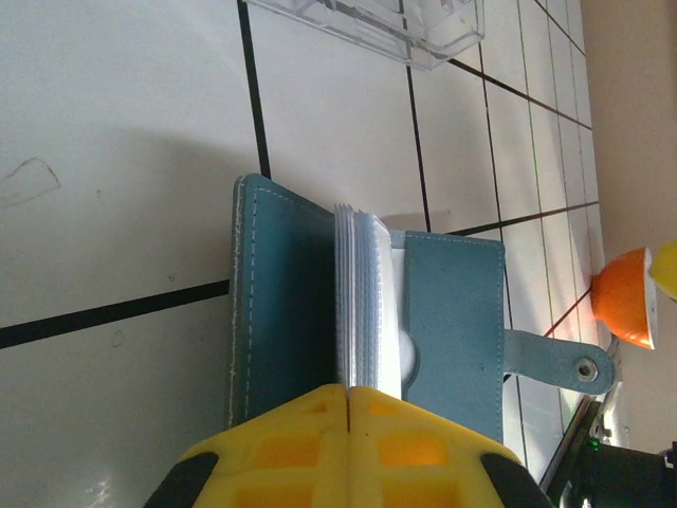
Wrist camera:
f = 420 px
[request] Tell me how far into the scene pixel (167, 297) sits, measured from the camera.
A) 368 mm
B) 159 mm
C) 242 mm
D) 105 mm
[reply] D
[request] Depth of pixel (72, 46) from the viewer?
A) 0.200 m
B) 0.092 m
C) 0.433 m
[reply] B
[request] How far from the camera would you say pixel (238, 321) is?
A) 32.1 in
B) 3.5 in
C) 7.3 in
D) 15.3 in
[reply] B
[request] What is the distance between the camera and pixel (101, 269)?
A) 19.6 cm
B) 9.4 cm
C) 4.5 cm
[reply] B
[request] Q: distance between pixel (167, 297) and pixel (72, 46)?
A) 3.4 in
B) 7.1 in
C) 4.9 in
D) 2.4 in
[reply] D
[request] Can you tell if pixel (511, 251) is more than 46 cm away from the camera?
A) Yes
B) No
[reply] B
